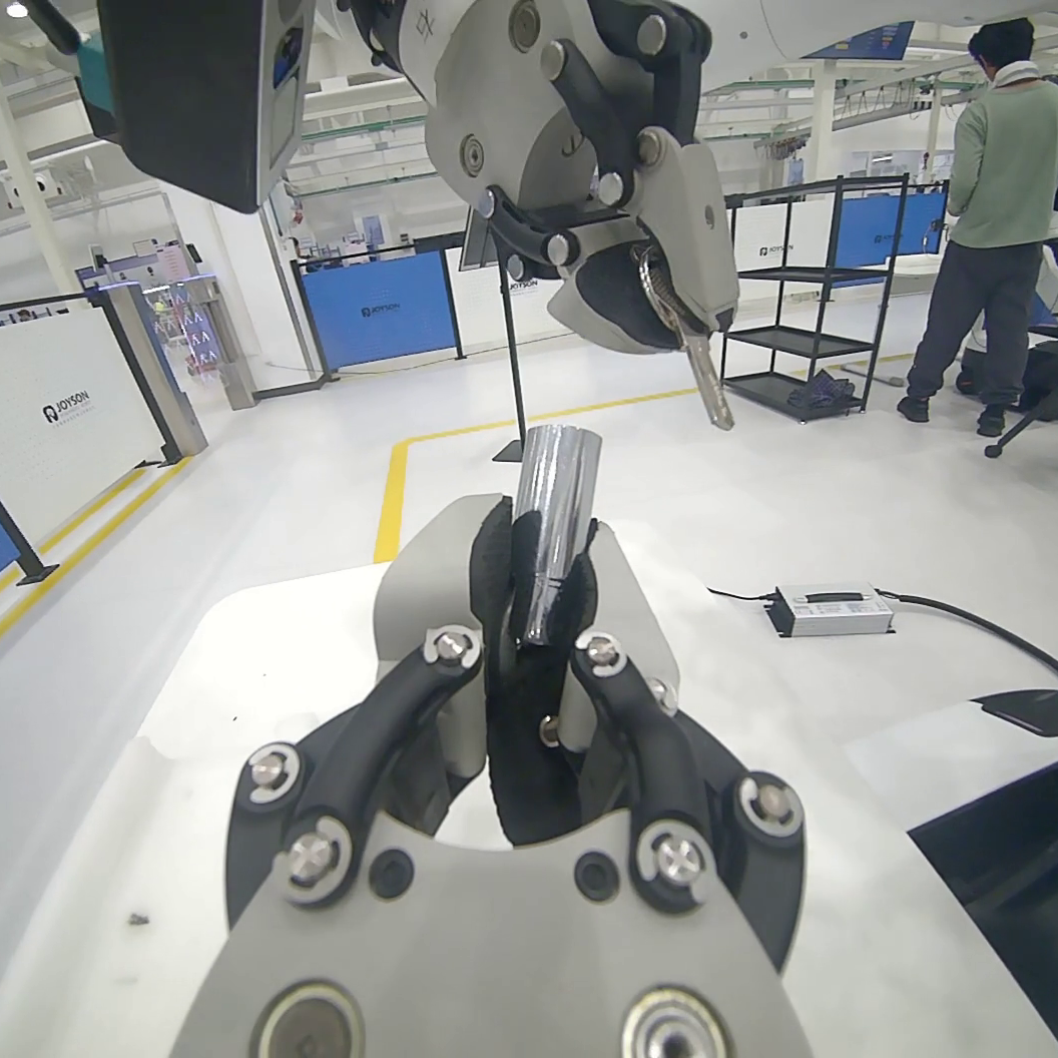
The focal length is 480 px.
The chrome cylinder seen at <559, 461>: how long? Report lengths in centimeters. 4.9 cm
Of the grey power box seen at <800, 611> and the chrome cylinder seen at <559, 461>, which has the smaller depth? the chrome cylinder
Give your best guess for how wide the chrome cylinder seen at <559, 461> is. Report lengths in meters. 0.017 m
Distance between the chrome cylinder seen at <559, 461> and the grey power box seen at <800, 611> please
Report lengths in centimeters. 138.4 cm
